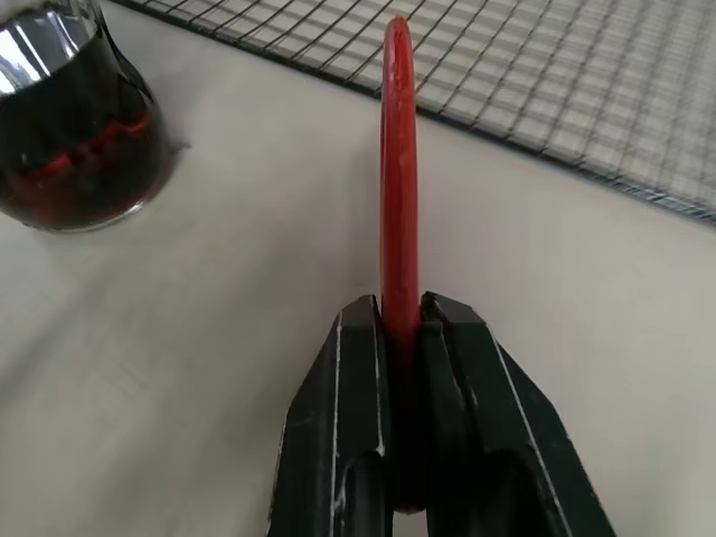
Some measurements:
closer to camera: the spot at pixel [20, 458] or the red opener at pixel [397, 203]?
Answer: red opener at pixel [397, 203]
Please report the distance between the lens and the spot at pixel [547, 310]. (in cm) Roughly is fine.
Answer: 12
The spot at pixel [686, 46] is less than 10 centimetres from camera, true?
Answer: No
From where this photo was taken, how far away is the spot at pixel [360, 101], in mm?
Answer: 163
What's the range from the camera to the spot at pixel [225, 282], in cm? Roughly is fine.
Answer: 13
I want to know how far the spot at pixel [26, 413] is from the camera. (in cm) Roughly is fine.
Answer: 11
